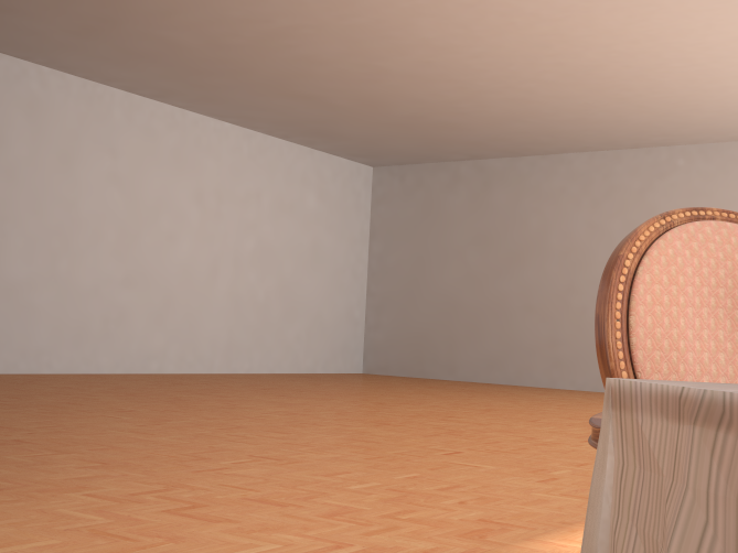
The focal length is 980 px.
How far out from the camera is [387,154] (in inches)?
696

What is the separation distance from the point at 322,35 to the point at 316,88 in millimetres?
2344

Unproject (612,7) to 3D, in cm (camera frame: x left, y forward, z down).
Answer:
(-234, 961, -259)

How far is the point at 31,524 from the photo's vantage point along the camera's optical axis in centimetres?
328

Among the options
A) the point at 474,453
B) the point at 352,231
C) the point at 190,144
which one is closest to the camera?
the point at 474,453

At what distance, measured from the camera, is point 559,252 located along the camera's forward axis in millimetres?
16781

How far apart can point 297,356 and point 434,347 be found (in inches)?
102

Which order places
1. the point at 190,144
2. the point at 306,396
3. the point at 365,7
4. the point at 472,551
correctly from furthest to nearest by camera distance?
the point at 190,144
the point at 306,396
the point at 365,7
the point at 472,551

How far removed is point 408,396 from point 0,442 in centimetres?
721

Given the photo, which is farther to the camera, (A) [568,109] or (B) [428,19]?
(A) [568,109]

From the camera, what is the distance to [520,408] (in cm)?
1098

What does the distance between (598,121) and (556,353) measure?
4195 mm

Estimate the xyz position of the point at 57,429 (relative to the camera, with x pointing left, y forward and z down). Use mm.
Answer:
(2024, 6254, 994)

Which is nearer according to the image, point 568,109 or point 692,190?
point 568,109

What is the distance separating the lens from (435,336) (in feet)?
59.0

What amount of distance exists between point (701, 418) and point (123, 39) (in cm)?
1134

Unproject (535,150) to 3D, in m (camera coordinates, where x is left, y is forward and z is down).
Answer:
(-2.80, 16.71, -2.12)

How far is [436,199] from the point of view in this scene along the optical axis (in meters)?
18.2

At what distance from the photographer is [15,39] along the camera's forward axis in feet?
37.6

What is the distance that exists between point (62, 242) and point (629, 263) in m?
12.3

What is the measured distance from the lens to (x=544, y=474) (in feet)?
17.7

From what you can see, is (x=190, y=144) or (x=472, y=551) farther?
(x=190, y=144)

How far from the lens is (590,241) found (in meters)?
16.5
